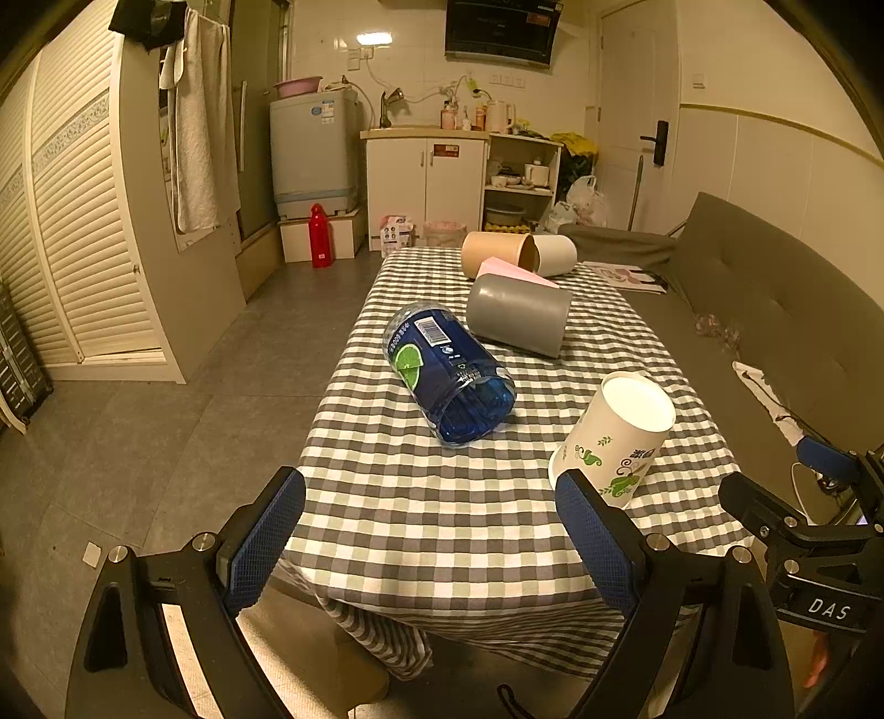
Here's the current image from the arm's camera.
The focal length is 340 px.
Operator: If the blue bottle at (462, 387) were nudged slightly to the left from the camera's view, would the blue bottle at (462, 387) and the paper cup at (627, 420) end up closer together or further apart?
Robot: further apart
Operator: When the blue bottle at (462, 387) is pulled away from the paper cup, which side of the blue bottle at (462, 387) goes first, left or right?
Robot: left
